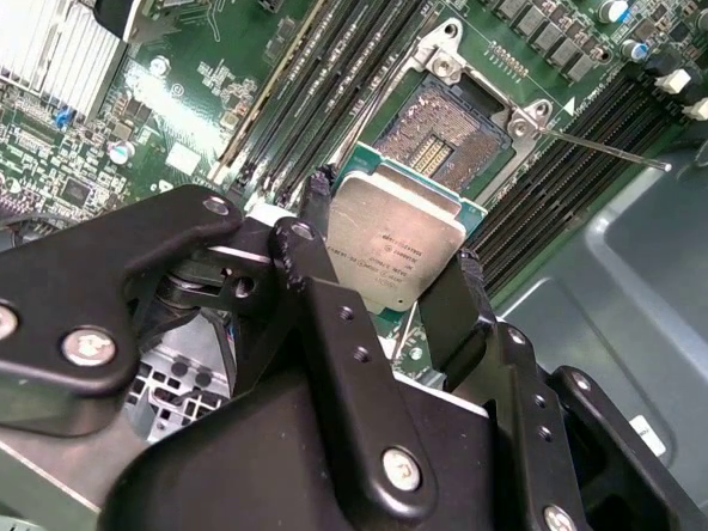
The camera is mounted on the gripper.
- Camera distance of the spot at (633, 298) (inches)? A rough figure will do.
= 8
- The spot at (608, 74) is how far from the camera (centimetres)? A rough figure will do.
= 21
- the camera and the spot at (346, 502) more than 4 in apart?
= no
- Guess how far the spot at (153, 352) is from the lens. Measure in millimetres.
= 300
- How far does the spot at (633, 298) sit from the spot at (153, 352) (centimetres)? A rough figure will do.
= 27
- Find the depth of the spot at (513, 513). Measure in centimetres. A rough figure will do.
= 7
